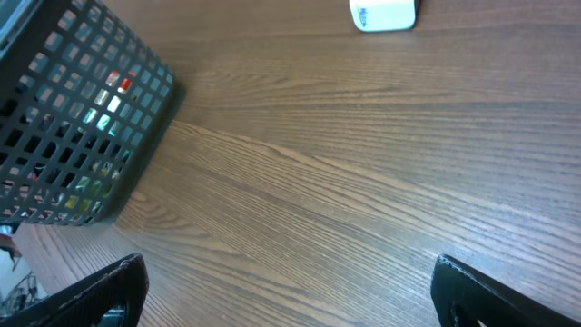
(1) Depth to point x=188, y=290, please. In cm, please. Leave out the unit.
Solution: 43.1
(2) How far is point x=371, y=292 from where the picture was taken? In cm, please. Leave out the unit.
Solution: 31.3
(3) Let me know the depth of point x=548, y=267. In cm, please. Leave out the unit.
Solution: 25.3
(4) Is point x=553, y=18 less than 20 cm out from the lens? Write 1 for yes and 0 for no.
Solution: 0
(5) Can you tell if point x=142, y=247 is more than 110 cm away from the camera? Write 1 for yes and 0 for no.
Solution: 0
